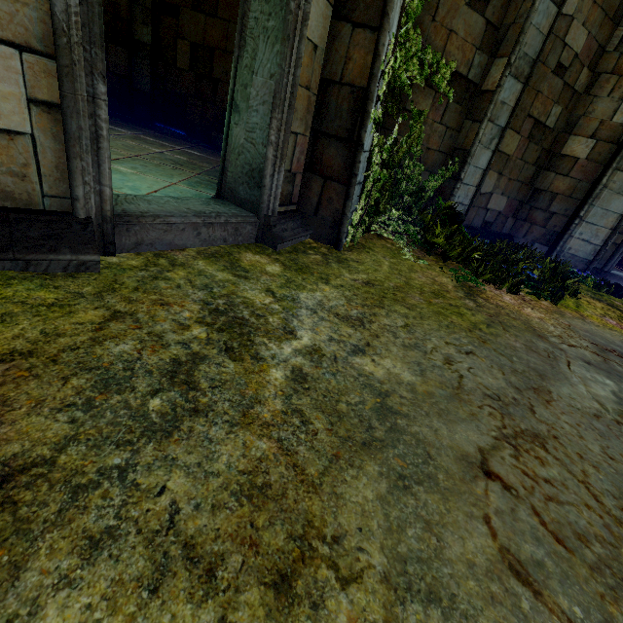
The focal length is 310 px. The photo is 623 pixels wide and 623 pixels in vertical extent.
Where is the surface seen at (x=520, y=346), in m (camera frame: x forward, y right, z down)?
(3.14, 2.10, 0.35)

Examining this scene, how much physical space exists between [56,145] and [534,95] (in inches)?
358

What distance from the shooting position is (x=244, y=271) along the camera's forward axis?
3162 mm

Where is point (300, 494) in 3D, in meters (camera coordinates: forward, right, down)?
(1.30, -0.05, 0.76)

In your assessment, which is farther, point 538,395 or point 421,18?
point 421,18

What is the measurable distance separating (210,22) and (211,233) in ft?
26.5

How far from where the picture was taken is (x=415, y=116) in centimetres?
406

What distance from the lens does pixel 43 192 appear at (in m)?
2.24

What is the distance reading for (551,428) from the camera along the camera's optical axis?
6.96 feet

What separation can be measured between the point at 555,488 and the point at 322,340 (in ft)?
5.31

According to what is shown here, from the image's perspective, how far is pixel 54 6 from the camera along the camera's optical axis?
1799 millimetres

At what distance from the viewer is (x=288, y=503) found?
4.11 feet

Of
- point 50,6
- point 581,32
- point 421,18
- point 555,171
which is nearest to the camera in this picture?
point 50,6

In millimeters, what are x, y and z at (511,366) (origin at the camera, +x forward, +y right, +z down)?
(2717, 1745, 480)

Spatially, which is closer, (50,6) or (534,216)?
(50,6)

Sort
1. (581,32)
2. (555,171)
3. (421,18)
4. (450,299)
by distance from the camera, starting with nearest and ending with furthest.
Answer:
(450,299), (421,18), (581,32), (555,171)

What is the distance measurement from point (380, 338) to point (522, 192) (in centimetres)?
843

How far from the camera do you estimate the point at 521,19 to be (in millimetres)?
5508

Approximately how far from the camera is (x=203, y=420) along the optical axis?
4.96ft

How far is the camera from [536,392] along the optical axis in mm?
2465

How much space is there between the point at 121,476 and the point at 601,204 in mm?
10450

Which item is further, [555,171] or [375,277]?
[555,171]

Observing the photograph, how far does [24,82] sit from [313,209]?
10.0ft
